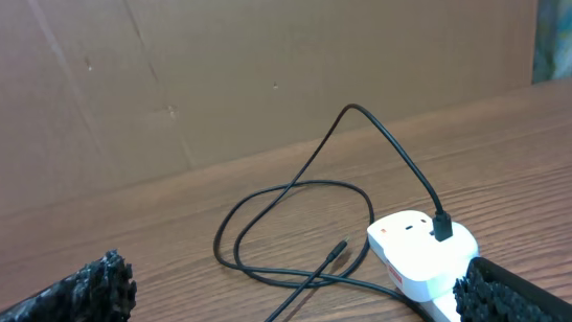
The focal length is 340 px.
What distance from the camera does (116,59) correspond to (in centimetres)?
57.1

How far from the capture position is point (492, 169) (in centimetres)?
41.8

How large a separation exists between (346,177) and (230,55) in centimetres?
28.5

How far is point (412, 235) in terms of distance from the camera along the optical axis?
0.28 meters

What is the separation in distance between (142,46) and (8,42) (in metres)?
0.21

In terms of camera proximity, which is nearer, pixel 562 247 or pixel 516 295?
pixel 516 295

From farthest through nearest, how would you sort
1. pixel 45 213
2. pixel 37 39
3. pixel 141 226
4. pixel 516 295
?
pixel 45 213 → pixel 37 39 → pixel 141 226 → pixel 516 295

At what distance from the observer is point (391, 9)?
55.3 cm

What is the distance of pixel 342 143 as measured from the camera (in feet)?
1.95

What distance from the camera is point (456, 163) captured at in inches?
17.81

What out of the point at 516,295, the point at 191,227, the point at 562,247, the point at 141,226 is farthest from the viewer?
the point at 141,226

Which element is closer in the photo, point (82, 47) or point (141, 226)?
point (141, 226)

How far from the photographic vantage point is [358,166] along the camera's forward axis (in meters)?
0.51

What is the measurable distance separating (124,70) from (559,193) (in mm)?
640

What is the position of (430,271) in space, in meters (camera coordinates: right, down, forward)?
(0.107, 0.082, 0.248)

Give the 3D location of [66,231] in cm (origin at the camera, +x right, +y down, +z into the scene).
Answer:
(-35.3, 11.3, 56.3)

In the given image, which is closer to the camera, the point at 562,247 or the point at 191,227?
the point at 562,247

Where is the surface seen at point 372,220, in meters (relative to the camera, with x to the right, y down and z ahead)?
(0.101, 0.068, 0.391)

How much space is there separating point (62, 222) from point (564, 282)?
694 mm

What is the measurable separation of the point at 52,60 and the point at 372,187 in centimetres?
55.2

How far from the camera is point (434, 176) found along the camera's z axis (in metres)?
0.44

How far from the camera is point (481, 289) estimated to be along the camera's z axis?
3.35 inches

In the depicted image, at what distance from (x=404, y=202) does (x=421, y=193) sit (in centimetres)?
2.7
